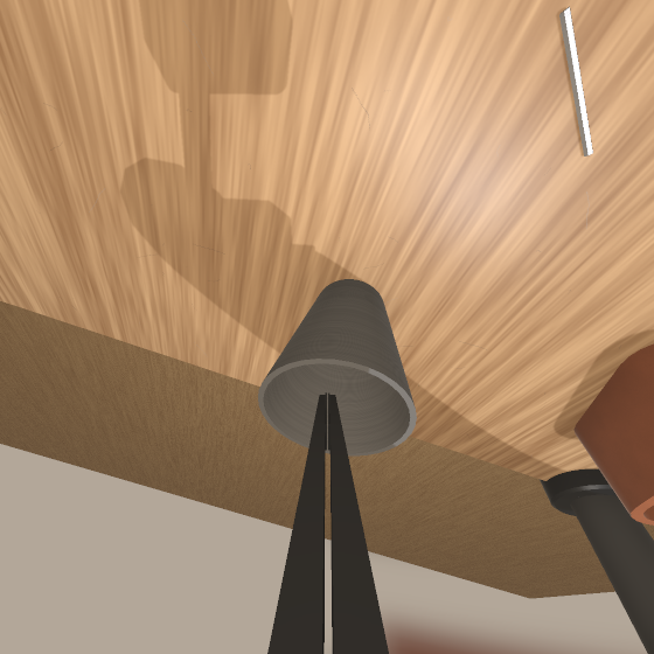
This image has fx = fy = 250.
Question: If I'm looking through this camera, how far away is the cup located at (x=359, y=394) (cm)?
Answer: 17.9 centimeters

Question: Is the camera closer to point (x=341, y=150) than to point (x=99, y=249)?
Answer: yes

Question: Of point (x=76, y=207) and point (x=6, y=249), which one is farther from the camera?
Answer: point (x=6, y=249)

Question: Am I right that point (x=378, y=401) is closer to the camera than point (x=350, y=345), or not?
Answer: no

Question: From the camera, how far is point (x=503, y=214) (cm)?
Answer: 15.3 centimeters

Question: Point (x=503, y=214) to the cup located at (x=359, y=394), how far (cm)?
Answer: 14.7 centimeters

